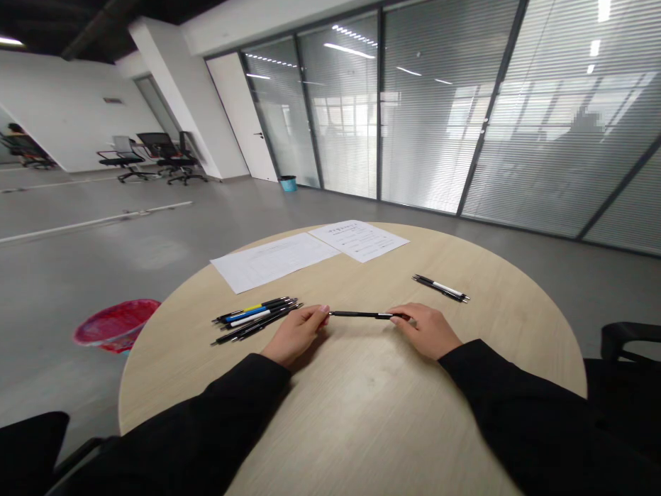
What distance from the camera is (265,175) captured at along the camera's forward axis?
189.27 inches

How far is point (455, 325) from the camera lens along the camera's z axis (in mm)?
404

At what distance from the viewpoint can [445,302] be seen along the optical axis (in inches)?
17.95

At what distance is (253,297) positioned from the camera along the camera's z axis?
0.56 metres

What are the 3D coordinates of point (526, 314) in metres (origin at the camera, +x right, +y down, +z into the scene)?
(0.397, 0.181, 0.396)

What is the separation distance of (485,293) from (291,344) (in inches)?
16.65

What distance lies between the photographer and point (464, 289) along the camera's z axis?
1.583ft

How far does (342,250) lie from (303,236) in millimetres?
182

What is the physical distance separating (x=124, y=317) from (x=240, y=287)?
44.80 inches

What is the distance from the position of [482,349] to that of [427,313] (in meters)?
0.11

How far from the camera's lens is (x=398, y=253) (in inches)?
25.83

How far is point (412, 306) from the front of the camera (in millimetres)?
365

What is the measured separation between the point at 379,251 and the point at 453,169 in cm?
539.3

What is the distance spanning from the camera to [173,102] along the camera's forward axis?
168.33 inches

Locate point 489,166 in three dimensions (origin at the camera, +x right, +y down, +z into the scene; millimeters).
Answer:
(2537, -1730, 3196)

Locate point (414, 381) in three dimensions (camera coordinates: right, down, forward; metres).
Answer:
(0.127, 0.266, 0.325)

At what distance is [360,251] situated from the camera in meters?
0.69
